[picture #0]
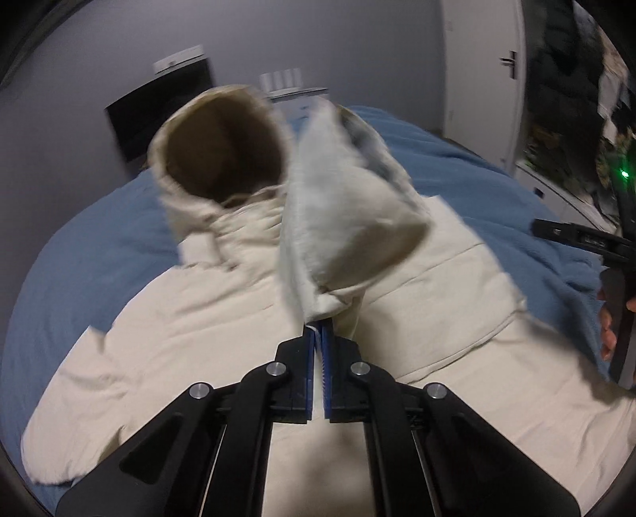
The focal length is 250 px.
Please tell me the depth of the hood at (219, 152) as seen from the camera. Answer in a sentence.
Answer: I'd say 378 mm.
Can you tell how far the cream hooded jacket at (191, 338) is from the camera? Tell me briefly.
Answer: 265 mm.
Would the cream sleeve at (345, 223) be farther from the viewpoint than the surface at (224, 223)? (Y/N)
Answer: N.
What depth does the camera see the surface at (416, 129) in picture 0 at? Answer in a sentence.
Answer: That's 568 mm.
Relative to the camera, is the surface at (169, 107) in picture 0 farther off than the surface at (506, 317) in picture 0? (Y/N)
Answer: Y.
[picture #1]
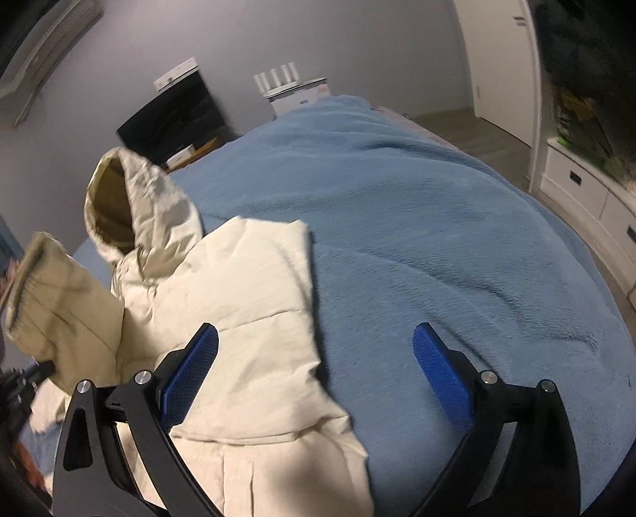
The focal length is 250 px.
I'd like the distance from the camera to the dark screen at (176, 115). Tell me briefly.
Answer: 1179 mm or so.
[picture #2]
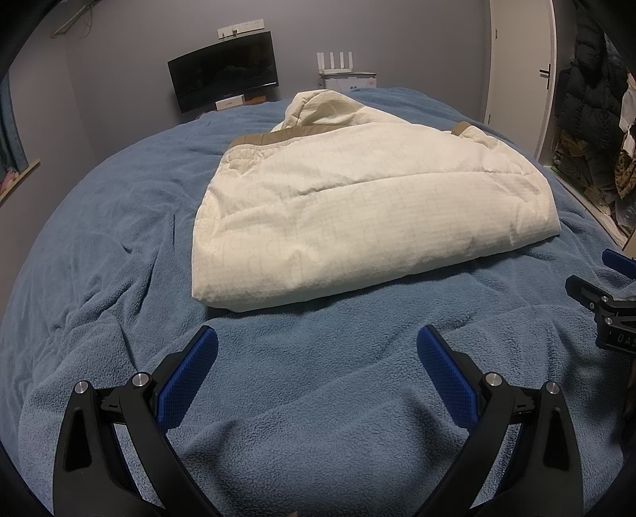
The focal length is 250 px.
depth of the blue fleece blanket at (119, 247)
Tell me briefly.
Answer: About 320 mm.
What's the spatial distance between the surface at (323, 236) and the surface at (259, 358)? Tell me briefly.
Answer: 125 mm or so.
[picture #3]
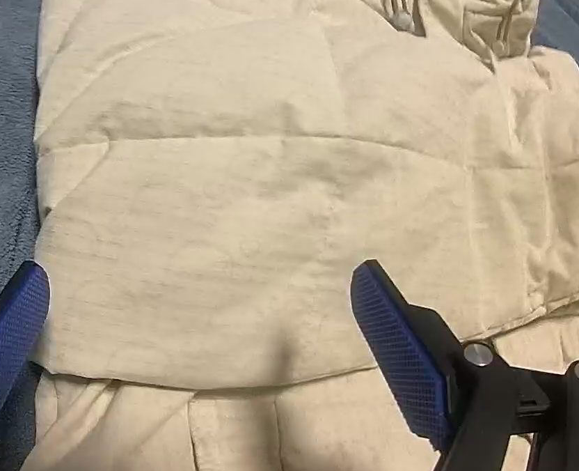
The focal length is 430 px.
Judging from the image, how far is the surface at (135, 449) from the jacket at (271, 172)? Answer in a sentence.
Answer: I get 111 mm.
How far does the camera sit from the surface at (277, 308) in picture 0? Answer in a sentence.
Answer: The depth is 292 mm.
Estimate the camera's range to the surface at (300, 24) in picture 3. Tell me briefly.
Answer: Roughly 197 mm.
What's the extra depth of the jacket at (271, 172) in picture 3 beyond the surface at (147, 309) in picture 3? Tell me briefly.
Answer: Looks like 24 mm.
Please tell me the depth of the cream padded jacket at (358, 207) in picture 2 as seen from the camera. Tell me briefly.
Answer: 228 mm, roughly.
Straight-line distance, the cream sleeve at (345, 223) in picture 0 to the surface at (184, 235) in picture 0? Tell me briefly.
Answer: Roughly 349 mm.
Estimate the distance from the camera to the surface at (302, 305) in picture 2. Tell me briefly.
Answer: About 242 mm from the camera.
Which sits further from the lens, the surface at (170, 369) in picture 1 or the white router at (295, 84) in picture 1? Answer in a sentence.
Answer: The white router at (295, 84) in picture 1, it's more distant.
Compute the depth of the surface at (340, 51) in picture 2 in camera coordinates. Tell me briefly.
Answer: Somewhere near 1269 mm.
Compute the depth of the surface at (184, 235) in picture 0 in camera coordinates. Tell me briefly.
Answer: Close to 348 mm.
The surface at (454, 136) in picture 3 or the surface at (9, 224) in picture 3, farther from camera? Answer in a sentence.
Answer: The surface at (454, 136) in picture 3 is further away.
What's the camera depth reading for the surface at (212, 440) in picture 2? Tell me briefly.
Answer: Somewhere near 134 mm.
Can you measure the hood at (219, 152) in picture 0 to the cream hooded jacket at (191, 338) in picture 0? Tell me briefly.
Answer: Somewhere around 311 mm.
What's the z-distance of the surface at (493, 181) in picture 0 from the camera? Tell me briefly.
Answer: Maybe 384 mm.
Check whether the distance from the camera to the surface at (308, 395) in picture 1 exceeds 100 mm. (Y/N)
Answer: Y.
